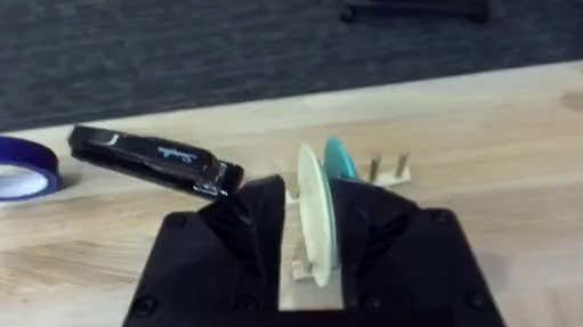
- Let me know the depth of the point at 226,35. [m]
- ~1.588 metres
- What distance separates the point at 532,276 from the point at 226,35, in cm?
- ~143.3 centimetres
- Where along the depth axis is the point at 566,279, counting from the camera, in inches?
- ~14.2 inches
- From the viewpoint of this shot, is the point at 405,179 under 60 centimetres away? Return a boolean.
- true
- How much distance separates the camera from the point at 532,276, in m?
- ~0.366 metres
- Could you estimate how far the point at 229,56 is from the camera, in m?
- ~1.547 metres
